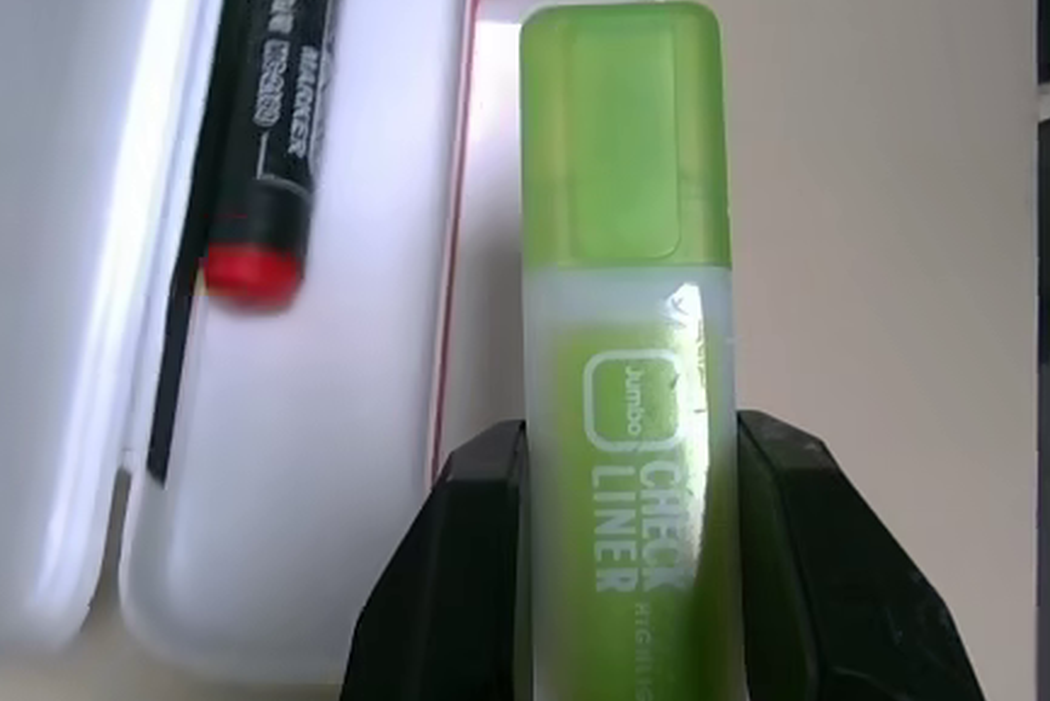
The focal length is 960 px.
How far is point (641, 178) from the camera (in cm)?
10.9
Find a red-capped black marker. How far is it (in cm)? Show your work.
Pixel: (253, 265)
Opposite edges: (243, 58), (327, 72)
Span in pixels = √((327 - 243)² + (72 - 58)²) = 85 px
Physical span ≈ 1.5 cm
Distance from the camera = focal length · physical span / span in pixels = 960 · 1.5 / 85 = 16.9 cm
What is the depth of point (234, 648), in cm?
15.5
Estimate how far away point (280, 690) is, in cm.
15.7
